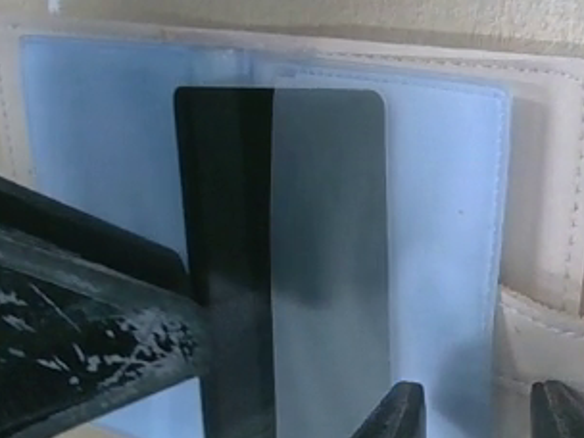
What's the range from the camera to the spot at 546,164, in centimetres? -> 14.0 cm
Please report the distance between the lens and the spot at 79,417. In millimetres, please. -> 149 mm
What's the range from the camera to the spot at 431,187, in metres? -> 0.150 m
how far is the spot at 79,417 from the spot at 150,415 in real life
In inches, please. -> 2.7 in
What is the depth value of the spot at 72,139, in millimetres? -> 221 mm
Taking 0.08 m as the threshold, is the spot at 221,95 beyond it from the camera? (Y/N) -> Y
